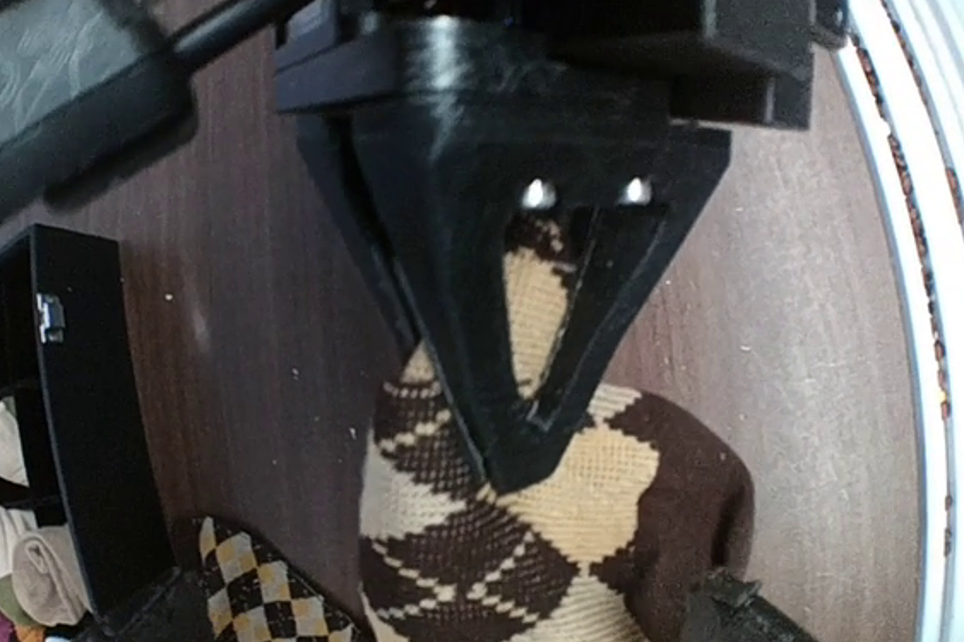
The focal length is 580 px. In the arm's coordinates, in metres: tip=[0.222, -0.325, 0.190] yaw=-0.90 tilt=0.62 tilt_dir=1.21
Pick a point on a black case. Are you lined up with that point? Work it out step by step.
Black case: pixel (81, 430)
Spot straight below the gripper: (464, 592)
Error right in the image ≈ -0.281 m
Error up in the image ≈ 0.001 m
Image right, in the arm's axes = (cos(yaw), sin(yaw)) = (cos(-0.90), sin(-0.90)) = (0.622, -0.783)
Image up, in the arm's axes = (-sin(yaw), cos(yaw)) = (0.783, 0.622)
Move = error right × image right + error up × image up = -0.281 × (0.622, -0.783) + 0.001 × (0.783, 0.622) = (-0.174, 0.221) m
New position = tip + move = (0.222, -0.325) + (-0.174, 0.221) = (0.048, -0.104) m
Length of the move = √((-0.174)² + 0.221²) = 0.281 m
Lined up (within 0.02 m)? 0.281 ≥ 0.02, so no
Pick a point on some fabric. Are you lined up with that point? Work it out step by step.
Fabric: pixel (47, 582)
Spot straight below the gripper: (464, 592)
Error right in the image ≈ -0.315 m
Error up in the image ≈ -0.104 m
Image right, in the arm's axes = (cos(yaw), sin(yaw)) = (cos(-0.90), sin(-0.90)) = (0.622, -0.783)
Image up, in the arm's axes = (-sin(yaw), cos(yaw)) = (0.783, 0.622)
Move = error right × image right + error up × image up = -0.315 × (0.622, -0.783) + (-0.104) × (0.783, 0.622) = (-0.277, 0.182) m
New position = tip + move = (0.222, -0.325) + (-0.277, 0.182) = (-0.055, -0.143) m
Length of the move = √((-0.277)² + 0.182²) = 0.331 m
Lined up (within 0.02 m)? 0.331 ≥ 0.02, so no
